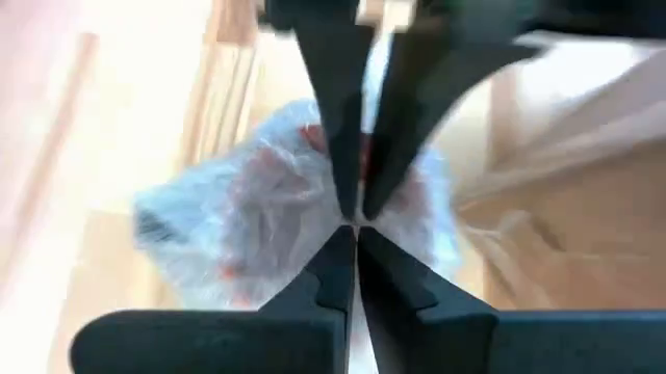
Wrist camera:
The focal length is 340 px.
Pick the farther one: the spot at pixel [474, 271] or the spot at pixel [246, 213].
A. the spot at pixel [246, 213]
B. the spot at pixel [474, 271]
Answer:
B
So which is further, the spot at pixel [465, 149] or the spot at pixel [453, 99]?
A. the spot at pixel [465, 149]
B. the spot at pixel [453, 99]
Answer:
A
dist the spot at pixel [16, 199] to the spot at pixel [246, 213]?
A. 129 mm
B. 194 mm
Answer:
B
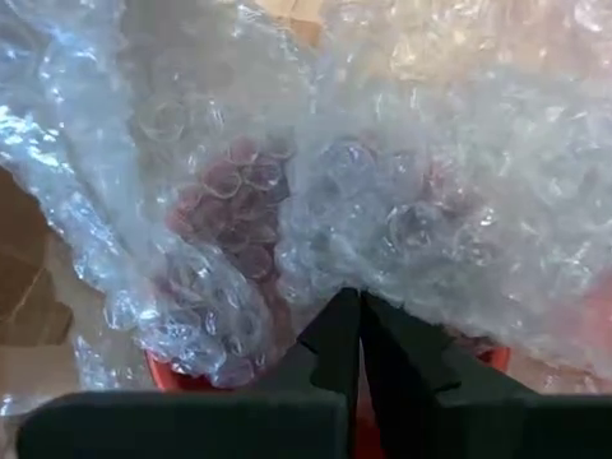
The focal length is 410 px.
Pick the farther one: the spot at pixel [490, 383] or the spot at pixel [151, 408].
A. the spot at pixel [151, 408]
B. the spot at pixel [490, 383]
Answer:
B
So which is further, the spot at pixel [379, 307] or the spot at pixel [411, 351]?
A. the spot at pixel [411, 351]
B. the spot at pixel [379, 307]
Answer:
B
dist the spot at pixel [347, 335] to the spot at pixel [379, 307]? A rough figure will do.
Answer:
16 mm
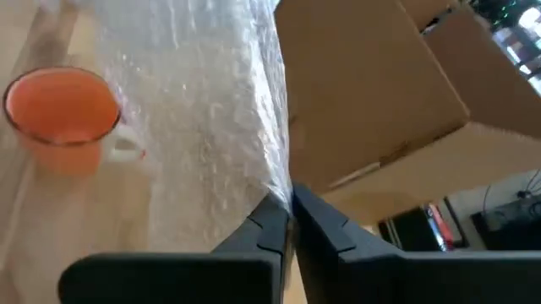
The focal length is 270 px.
Pick the farther one: the spot at pixel [114, 176] or the spot at pixel [68, 148].
A. the spot at pixel [114, 176]
B. the spot at pixel [68, 148]
Answer:
A
So which is further, the spot at pixel [57, 78] or the spot at pixel [24, 14]?
A. the spot at pixel [24, 14]
B. the spot at pixel [57, 78]
Answer:
A
dist the spot at pixel [114, 176] to the spot at pixel [14, 206]?
A. 81 mm
B. 39 mm
Answer:
A
